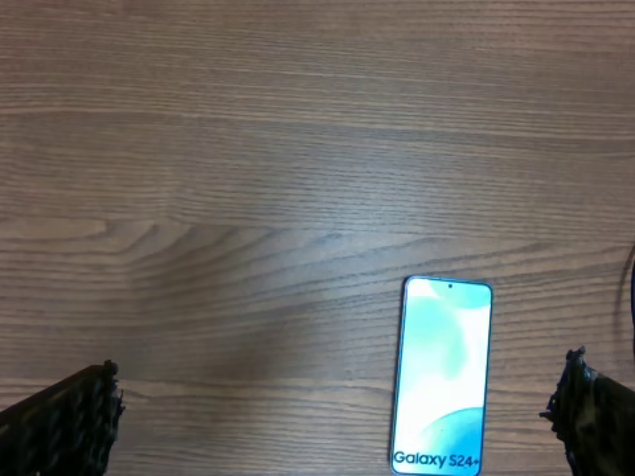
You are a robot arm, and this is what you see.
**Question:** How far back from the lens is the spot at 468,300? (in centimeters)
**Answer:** 35.1 cm

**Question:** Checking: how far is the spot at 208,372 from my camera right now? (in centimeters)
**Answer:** 33.7 cm

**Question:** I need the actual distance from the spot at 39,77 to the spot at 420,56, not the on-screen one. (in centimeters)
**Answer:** 31.6 cm

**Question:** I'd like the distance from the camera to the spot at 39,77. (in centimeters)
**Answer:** 34.5 cm

